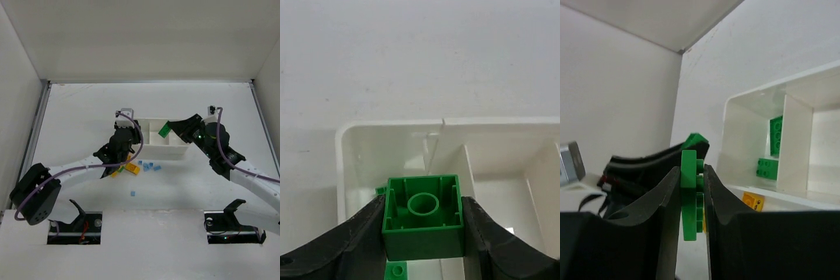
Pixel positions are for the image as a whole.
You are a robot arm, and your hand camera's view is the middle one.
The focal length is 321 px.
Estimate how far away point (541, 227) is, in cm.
31.8
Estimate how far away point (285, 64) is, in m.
0.34
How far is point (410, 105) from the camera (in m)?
0.36
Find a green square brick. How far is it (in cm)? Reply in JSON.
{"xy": [423, 238], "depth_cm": 12.3}
